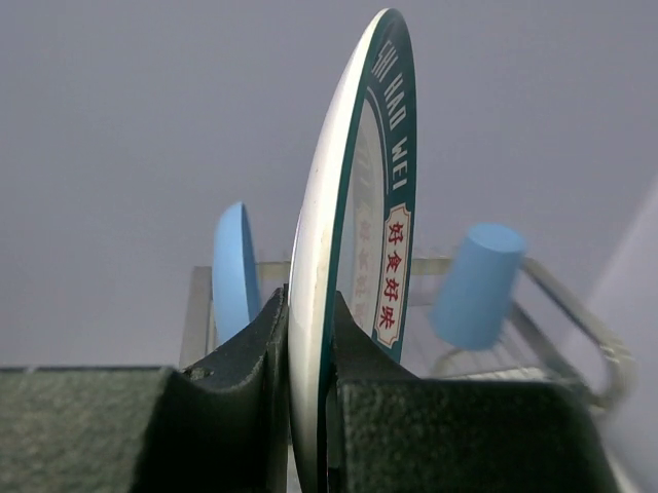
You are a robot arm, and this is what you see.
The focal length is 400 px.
Q1. closest to cam between the blue tumbler at (476, 288) and the white plate at (308, 308)?
A1. The white plate.

Q2. Please estimate how far the white plate at (308, 308) lies from the blue tumbler at (476, 288).
A2. Approx. 369 millimetres.

Q3. What distance separates point (318, 449) from the camera?
A3. Approx. 91 millimetres.

Q4. How far apart are point (501, 175) and point (604, 74) in real space, point to point?
A4. Approx. 184 millimetres.

Q5. From the camera's viewpoint, is point (491, 319) closer in than point (656, 240)? (yes/no)
A5. Yes.

